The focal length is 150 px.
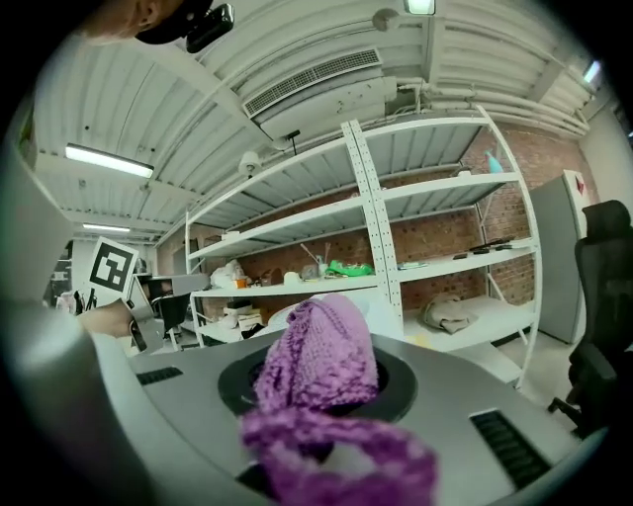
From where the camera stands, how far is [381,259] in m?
0.708

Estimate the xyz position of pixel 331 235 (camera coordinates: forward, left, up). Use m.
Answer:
(1.486, -0.120, 0.187)

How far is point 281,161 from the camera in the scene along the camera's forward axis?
5.607 feet

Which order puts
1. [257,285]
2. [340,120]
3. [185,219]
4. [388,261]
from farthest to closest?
[185,219] > [340,120] > [257,285] > [388,261]

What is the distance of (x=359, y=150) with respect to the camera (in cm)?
75.4

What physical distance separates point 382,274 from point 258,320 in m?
1.166

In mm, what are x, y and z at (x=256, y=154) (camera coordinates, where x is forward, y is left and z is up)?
(1181, 590, 932)

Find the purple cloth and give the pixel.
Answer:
[321, 365]

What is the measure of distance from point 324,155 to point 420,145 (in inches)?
28.72

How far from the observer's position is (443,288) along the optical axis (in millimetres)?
1117

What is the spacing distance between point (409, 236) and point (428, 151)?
0.746m

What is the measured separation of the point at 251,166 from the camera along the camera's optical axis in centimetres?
119.3

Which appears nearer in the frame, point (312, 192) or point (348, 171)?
point (348, 171)

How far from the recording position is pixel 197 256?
4.389ft

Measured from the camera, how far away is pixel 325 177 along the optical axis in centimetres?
121.5

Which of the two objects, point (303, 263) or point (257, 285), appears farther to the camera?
point (303, 263)

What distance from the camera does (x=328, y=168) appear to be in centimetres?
107.2

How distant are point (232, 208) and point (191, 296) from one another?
112.9cm
